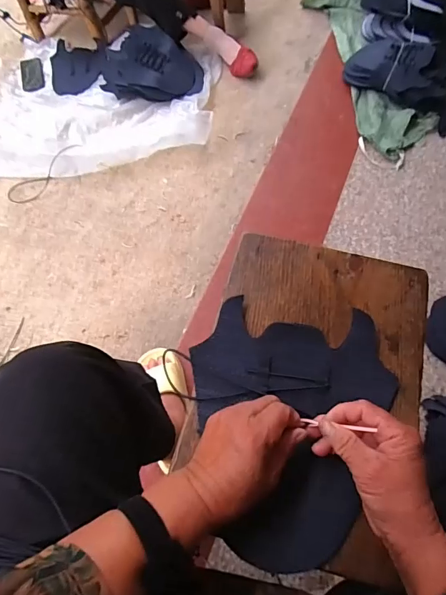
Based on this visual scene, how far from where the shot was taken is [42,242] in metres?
1.09

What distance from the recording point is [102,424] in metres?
0.43

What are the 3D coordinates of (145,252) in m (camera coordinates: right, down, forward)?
(-0.199, -0.114, 1.039)

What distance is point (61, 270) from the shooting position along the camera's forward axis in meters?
1.04

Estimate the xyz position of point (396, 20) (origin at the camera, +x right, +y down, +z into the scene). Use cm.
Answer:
(54.4, -86.9, 127.4)

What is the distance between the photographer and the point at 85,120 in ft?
4.10

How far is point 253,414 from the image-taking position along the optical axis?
358 mm

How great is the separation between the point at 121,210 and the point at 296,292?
771 mm

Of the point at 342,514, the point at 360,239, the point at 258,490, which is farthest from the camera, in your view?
the point at 360,239

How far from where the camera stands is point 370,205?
1050 millimetres

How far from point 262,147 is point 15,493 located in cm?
104.5

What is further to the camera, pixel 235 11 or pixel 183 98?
pixel 235 11

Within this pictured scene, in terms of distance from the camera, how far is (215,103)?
4.221 ft

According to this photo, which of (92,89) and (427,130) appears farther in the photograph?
(92,89)

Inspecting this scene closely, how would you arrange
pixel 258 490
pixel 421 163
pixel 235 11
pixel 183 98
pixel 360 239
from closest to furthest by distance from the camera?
pixel 258 490
pixel 360 239
pixel 421 163
pixel 183 98
pixel 235 11

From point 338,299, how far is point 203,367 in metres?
0.18

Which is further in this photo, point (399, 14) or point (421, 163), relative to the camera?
point (399, 14)

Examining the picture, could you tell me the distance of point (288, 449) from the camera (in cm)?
35.8

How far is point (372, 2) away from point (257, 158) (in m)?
0.72

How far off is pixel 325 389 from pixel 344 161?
2.829ft

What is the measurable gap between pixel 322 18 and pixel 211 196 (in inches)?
33.33

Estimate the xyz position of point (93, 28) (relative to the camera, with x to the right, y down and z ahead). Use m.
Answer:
(-0.449, -0.933, 1.409)

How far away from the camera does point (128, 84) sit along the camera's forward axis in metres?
1.22
